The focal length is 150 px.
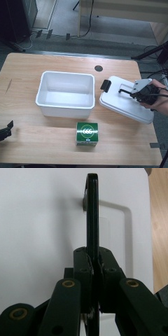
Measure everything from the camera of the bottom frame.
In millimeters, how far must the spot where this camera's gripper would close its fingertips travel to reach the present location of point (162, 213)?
287

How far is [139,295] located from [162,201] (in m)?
0.335

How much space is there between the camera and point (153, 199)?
324 mm

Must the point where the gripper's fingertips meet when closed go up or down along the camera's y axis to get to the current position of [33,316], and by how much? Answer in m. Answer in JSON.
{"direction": "down", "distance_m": 0.018}

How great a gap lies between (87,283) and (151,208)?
11.73 inches

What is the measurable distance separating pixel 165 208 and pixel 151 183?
61 millimetres

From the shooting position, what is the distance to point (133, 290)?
67 mm

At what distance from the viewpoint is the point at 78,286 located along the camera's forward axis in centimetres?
7.0

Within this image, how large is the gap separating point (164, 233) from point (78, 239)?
0.715 feet

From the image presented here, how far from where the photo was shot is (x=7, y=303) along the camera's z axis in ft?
0.536

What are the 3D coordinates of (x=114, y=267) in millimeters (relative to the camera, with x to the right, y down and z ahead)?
(16, 8, 83)

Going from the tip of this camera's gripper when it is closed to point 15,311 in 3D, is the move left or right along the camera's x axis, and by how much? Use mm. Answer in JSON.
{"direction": "left", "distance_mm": 32}

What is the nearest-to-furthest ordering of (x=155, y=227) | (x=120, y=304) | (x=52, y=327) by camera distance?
(x=52, y=327) → (x=120, y=304) → (x=155, y=227)

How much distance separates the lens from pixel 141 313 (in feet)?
0.176

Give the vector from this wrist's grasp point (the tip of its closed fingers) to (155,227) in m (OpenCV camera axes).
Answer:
(0.142, -0.056, 0.206)

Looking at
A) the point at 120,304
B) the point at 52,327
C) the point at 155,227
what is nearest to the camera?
the point at 52,327

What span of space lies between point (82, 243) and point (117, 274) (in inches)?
5.22

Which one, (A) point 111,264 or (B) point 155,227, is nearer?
(A) point 111,264

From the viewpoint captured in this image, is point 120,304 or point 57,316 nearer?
point 57,316

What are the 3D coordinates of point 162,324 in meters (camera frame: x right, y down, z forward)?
(0.025, 0.023, 0.049)

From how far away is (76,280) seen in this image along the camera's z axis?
0.244 ft

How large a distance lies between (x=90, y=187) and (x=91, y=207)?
0.013 meters

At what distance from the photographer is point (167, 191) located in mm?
345

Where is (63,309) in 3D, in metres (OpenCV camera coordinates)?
(-0.008, 0.021, 0.056)

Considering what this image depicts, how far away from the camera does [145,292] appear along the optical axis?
0.066 m

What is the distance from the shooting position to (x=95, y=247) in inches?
3.80

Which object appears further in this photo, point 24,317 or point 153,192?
point 153,192
